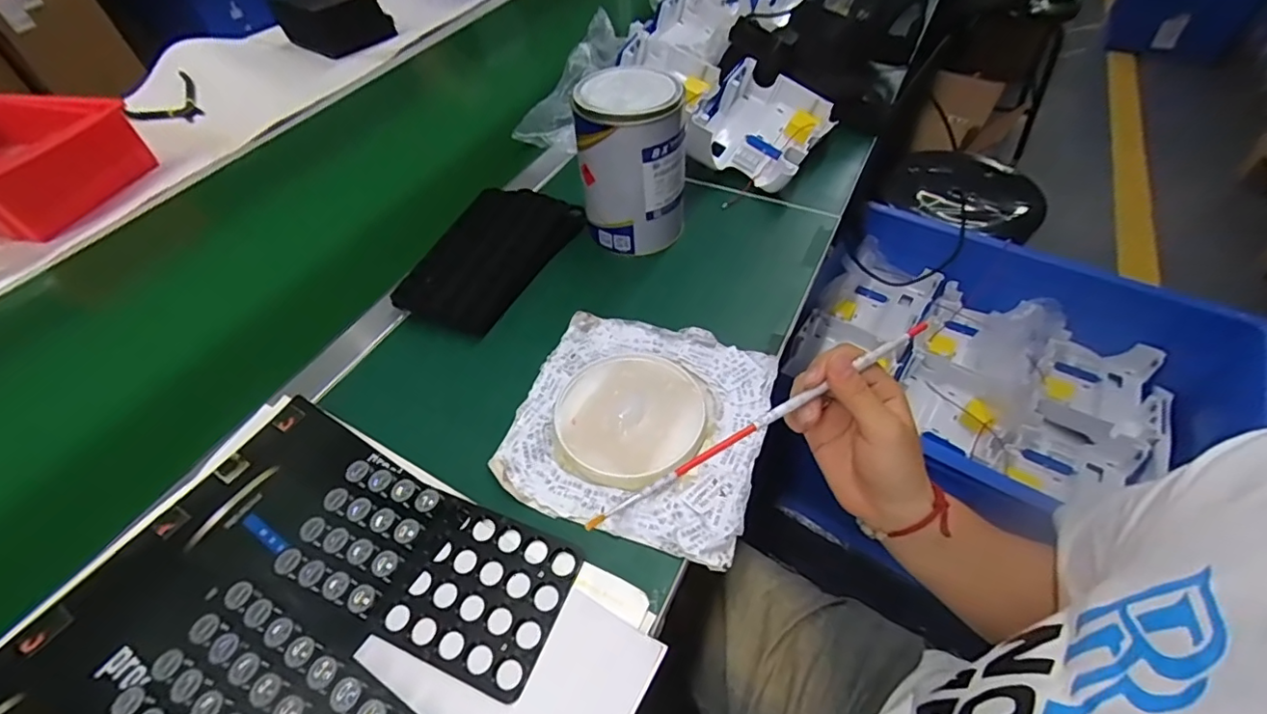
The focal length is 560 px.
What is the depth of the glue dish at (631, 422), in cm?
45.2
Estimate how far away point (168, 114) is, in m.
0.878
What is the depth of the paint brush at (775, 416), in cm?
34.6
